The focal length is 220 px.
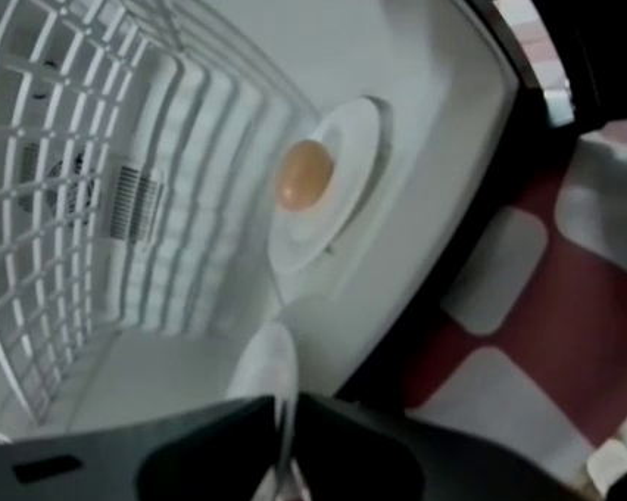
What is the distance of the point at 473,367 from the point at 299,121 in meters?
0.271

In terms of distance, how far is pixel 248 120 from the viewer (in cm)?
22.5

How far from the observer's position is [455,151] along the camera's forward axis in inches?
3.91

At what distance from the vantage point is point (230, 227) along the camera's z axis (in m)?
0.260

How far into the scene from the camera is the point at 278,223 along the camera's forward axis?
22.2cm

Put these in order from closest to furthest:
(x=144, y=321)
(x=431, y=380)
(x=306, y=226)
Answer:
(x=431, y=380) < (x=306, y=226) < (x=144, y=321)

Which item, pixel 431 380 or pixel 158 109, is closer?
pixel 431 380

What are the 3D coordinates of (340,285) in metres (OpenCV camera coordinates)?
(0.017, 0.020, 0.133)

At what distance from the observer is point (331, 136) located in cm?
18.5

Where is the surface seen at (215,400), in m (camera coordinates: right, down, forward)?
(-0.119, 0.184, 0.218)

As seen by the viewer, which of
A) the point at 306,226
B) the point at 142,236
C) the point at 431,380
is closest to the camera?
the point at 431,380

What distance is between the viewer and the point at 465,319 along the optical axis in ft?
0.370

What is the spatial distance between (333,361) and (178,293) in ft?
0.799

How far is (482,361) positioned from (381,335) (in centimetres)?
5.8

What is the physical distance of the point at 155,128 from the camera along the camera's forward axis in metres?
0.193

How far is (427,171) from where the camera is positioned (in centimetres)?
10.8

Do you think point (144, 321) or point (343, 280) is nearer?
point (343, 280)

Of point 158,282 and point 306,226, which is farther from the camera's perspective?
point 158,282

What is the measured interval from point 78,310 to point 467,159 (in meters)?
0.351

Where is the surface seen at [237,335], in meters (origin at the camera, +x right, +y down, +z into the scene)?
(-0.103, 0.115, 0.276)

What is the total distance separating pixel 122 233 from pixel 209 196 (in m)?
0.119

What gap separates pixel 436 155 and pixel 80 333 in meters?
0.370

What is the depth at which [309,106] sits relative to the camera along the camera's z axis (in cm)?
21.9
